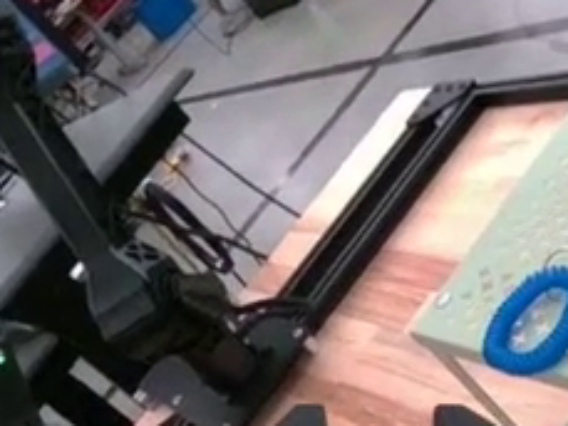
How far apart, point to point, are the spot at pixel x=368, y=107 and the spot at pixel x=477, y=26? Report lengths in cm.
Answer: 52.6
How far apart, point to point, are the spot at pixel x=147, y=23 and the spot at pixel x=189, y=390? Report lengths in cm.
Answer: 523.8
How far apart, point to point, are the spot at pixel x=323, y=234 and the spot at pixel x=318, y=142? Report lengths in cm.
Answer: 261.1
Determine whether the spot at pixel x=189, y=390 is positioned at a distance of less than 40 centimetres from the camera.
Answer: no
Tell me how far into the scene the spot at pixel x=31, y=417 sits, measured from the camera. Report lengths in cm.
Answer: 48.5
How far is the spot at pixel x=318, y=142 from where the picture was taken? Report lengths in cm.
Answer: 341.4
